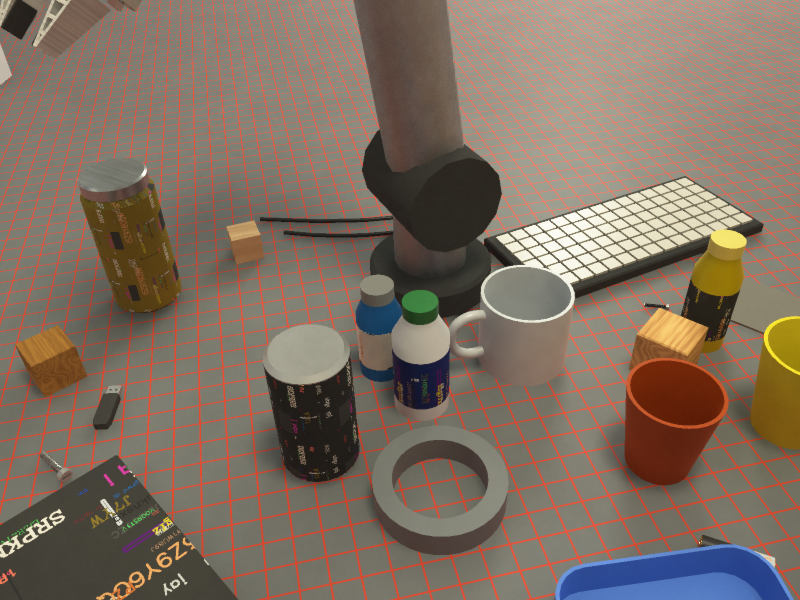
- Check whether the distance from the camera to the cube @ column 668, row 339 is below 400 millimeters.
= No.
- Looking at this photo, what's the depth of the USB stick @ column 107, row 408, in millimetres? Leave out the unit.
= 673
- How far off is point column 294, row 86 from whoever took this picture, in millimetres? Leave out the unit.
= 1253
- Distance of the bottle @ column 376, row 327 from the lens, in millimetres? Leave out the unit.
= 659
